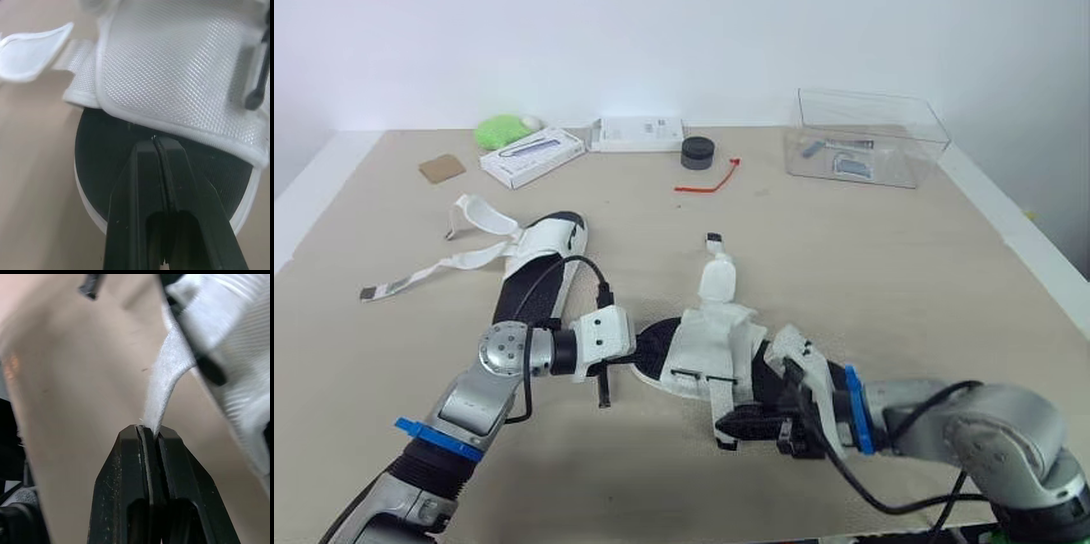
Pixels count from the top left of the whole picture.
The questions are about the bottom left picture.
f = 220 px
Input: Please report the distance between the lens and the spot at (35, 362). Report lengths in inches. Round it.
Output: 9
Input: Give me the depth of the spot at (114, 324). Report lengths in inches. Round it.
Output: 7
Input: Which of the spot at (190, 485) and the spot at (200, 427) is at the greater distance from the camera?
Output: spot at (200, 427)
Input: What's the as-the-crow-flies distance from the spot at (35, 362) to the spot at (107, 478) in inches? Round it.
Output: 8
Input: In terms of depth, which comes first from the camera: the spot at (125, 390) or the spot at (107, 478)?
Output: spot at (107, 478)
Input: Is the spot at (135, 337) less than 10 inches out from the lens? Answer yes or no.
Output: Yes
